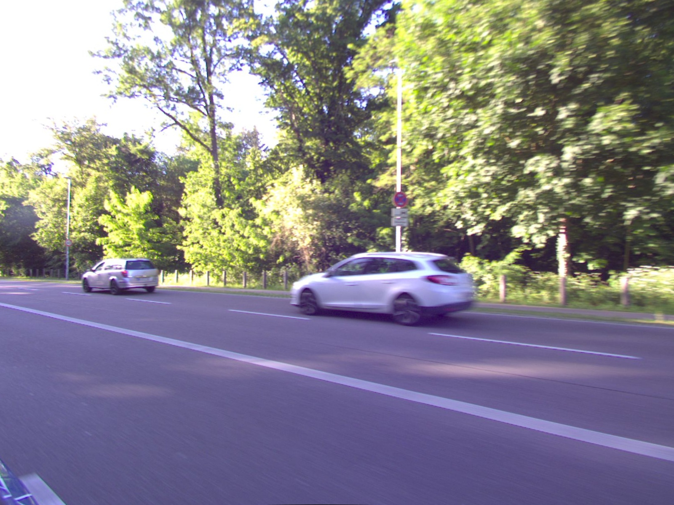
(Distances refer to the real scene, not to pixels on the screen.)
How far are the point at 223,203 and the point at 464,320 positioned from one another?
24571 millimetres

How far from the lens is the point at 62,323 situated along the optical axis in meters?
9.63

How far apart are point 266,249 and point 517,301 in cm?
1974

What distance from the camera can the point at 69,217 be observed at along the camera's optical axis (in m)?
35.4

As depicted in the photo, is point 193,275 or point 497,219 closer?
point 497,219

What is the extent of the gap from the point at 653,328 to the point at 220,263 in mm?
21626

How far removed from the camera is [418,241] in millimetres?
22482

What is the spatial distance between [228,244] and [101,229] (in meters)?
16.4

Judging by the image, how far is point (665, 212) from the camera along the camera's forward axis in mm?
10785

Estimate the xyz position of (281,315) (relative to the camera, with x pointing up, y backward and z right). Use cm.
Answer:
(-153, -1036, -139)

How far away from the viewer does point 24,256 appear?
4150 cm

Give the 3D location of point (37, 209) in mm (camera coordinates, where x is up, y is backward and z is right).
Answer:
(3912, -38163, -27906)

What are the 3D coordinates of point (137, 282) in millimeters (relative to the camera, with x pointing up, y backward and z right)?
(-1106, -15572, -7492)

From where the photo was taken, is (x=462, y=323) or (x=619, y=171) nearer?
(x=462, y=323)

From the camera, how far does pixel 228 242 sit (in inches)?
1183

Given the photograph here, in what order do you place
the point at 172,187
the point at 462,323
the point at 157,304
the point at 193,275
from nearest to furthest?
the point at 462,323 < the point at 157,304 < the point at 193,275 < the point at 172,187

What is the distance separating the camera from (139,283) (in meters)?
15.5

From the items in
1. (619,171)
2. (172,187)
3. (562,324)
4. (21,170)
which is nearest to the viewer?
(562,324)

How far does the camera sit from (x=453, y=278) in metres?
7.93

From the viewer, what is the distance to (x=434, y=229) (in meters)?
19.7

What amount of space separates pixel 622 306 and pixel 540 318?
15.7 feet

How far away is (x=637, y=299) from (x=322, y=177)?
17.5m

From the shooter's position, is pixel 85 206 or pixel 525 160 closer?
pixel 525 160
